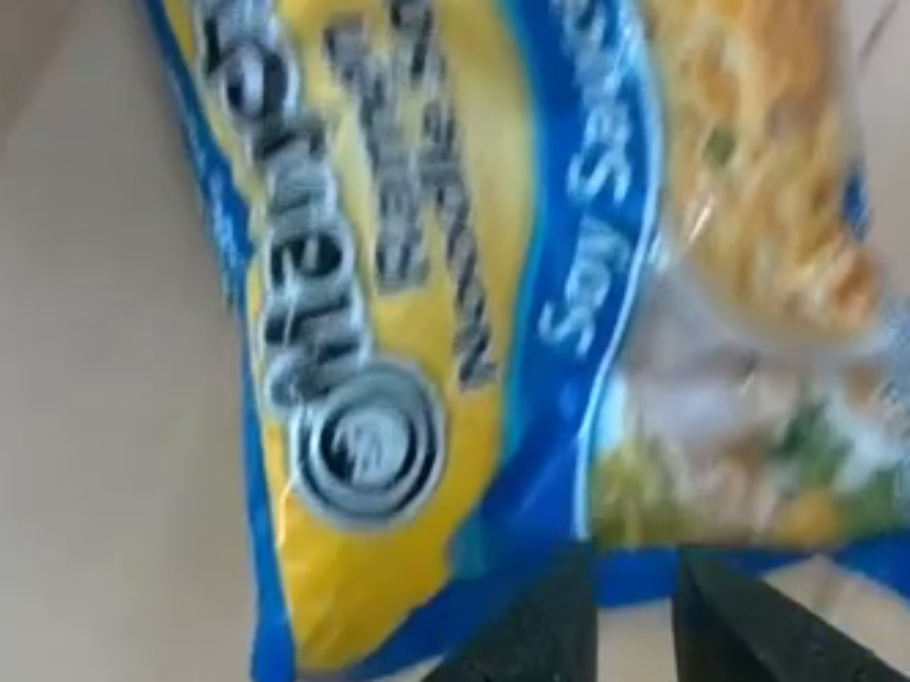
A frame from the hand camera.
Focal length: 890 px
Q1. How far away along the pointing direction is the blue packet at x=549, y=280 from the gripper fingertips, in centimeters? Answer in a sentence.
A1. Projected onto the approach axis, the distance from the fingertips to the blue packet at x=549, y=280 comes to 3 cm.

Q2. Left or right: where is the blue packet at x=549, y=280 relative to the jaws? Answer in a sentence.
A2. To bring the tool in line with the blue packet at x=549, y=280, nudge it left.

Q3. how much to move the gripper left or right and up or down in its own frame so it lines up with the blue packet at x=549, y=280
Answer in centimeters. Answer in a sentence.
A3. Aligning the claw with the blue packet at x=549, y=280 in gripper coordinates takes 1 cm left and 3 cm up.

